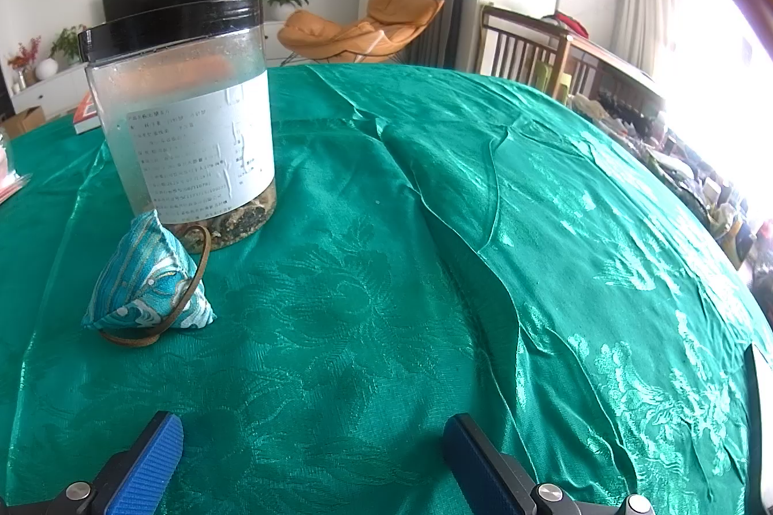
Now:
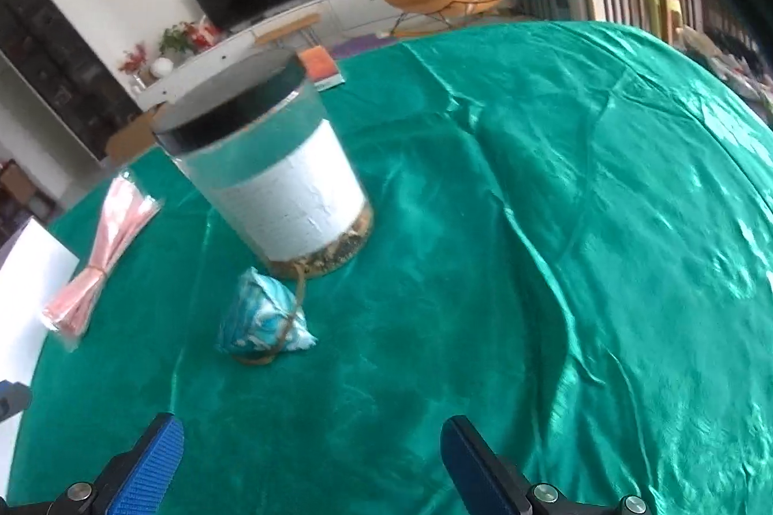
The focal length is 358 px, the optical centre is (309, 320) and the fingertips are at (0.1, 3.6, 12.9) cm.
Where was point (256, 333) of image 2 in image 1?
[146, 297]
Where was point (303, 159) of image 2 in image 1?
[237, 98]
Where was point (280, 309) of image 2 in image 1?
[180, 267]
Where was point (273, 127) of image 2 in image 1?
[217, 52]
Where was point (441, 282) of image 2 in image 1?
[363, 260]
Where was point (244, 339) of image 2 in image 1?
[127, 306]
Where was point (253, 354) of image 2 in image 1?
[134, 330]
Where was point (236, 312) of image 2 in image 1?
[123, 265]
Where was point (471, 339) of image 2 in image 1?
[409, 316]
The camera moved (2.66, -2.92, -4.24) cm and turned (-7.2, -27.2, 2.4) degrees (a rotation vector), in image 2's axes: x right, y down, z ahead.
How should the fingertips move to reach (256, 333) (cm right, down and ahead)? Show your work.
Match in image 1: (146, 297)
Lens distortion: small
With the camera's turn undone = (146, 297) rotated by (7.2, 27.2, -2.4) degrees = (324, 258)
Shift in y = 258 - 333 = -75 px
Pixels from centre = 258 - 320 = -62 px
Depth = (focal length · move down - pixels from centre · move ahead) / shift = (358 · (-2.92) - (-62) · (-4.24)) / (-75) = (-1045.36 - 262.88) / (-75) = -1308.24 / (-75) = 17.4 cm
Right of the camera = (x - centre x) · depth / focal length = (256 - 309) · 17.4 / 358 = -2.6 cm
Down from the camera = (y - centre y) · depth / focal length = (333 - 320) · 17.4 / 358 = 0.6 cm
Offset = (right, down, depth) - fingertips = (-2.6, 0.6, 17.4) - (0.1, 3.6, 12.9) = (-2.7, -3.0, 4.5) cm
Between the fingers? no
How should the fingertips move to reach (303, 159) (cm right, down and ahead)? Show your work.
Match in image 1: (237, 98)
Lens distortion: too large to triangulate
Depth by eye ≈ 15.0 cm
Right of the camera ≈ -0.3 cm
Down from the camera ≈ -7.3 cm
Offset = (right, down, depth) - fingertips = (-0.3, -7.3, 15.0) - (0.1, 3.6, 12.9) = (-0.4, -10.9, 2.1) cm
Between the fingers? no
